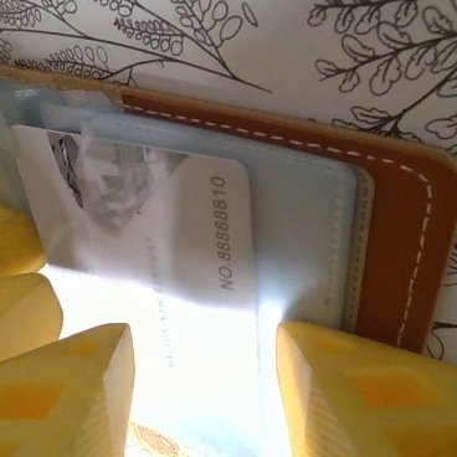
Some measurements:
Question: teleop check: sideways distance from claw to the card at (x=162, y=215) in cm?
Answer: 0.9 centimetres to the left.

Question: Up or down from the gripper's aim in the wrist cam: how far to the card at (x=162, y=215) in cm?
Answer: 2.3 centimetres up.

Question: Question for the scene: gripper goes 2 centimetres ahead in its facing direction — is the card at (x=162, y=215) still beyond it? (yes/no)
Answer: No.

